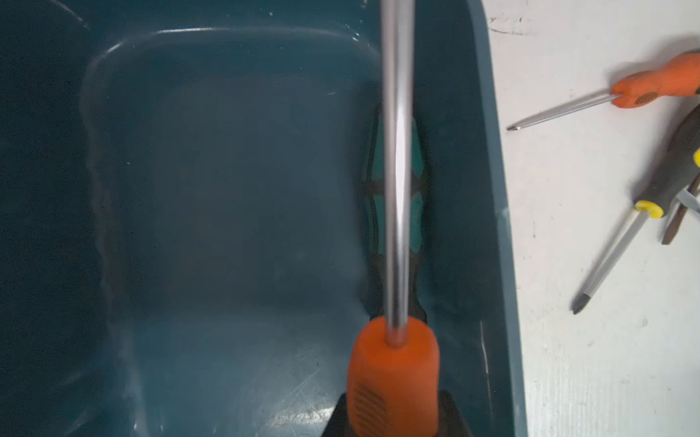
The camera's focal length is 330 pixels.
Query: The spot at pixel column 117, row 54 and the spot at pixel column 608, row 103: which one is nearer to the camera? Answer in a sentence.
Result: When the spot at pixel column 117, row 54 and the spot at pixel column 608, row 103 are compared by distance to the camera, the closer is the spot at pixel column 117, row 54.
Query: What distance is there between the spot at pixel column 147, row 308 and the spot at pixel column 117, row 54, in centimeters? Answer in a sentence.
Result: The spot at pixel column 147, row 308 and the spot at pixel column 117, row 54 sit about 10.3 centimetres from each other.
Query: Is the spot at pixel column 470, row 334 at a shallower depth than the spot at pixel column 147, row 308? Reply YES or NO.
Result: YES
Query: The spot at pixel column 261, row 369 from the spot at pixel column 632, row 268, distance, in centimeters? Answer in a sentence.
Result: The distance from the spot at pixel column 261, row 369 to the spot at pixel column 632, row 268 is 22.7 centimetres.
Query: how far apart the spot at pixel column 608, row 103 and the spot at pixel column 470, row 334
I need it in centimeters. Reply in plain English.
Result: Straight-line distance, the spot at pixel column 608, row 103 to the spot at pixel column 470, row 334: 17.1 centimetres.
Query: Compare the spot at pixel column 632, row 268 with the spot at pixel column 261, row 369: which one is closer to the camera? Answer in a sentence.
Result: Of the spot at pixel column 261, row 369 and the spot at pixel column 632, row 268, the one nearer the lens is the spot at pixel column 261, row 369.
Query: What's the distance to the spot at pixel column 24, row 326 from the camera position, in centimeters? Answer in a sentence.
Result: From the viewpoint of this photo, the spot at pixel column 24, row 326 is 11.3 centimetres away.
